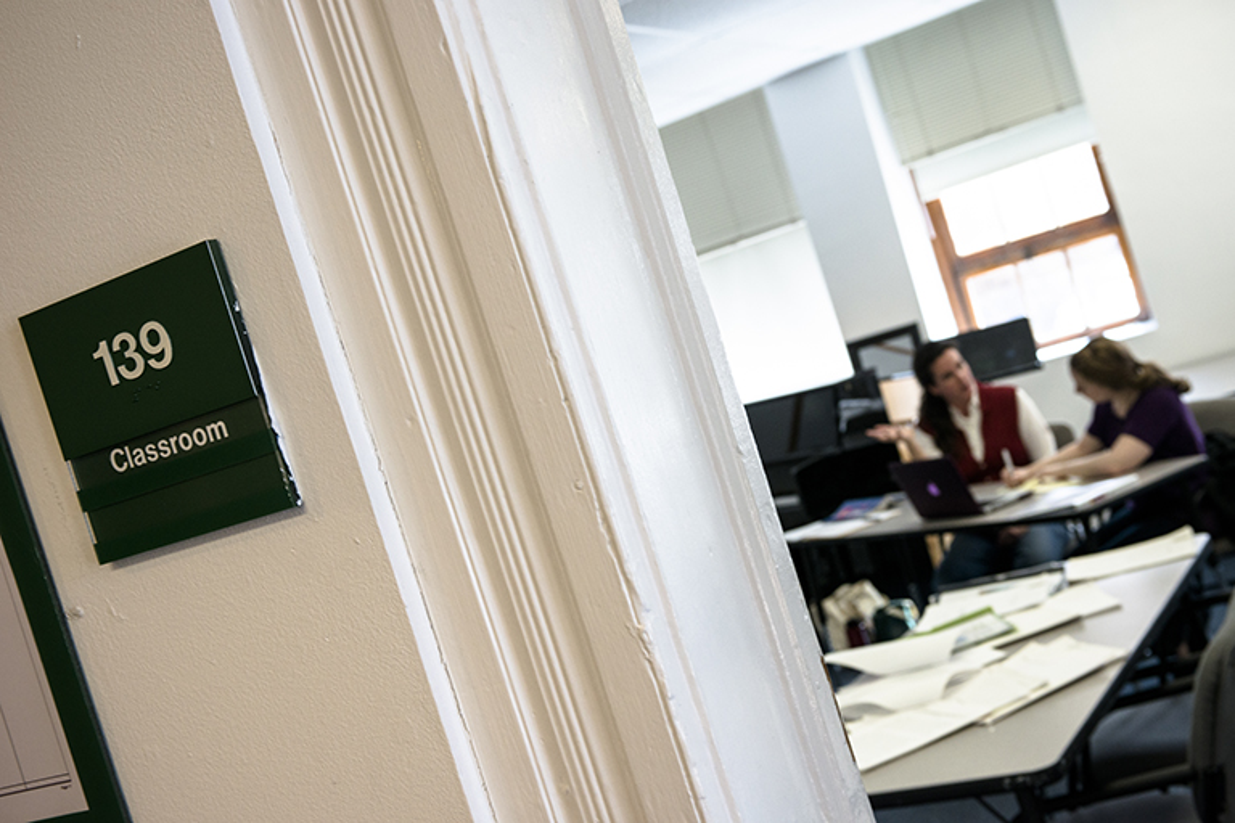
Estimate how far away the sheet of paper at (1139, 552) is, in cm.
285.9
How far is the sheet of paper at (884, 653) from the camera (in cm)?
245.3
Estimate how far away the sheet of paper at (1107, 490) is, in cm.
367.8
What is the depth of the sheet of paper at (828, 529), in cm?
457.0
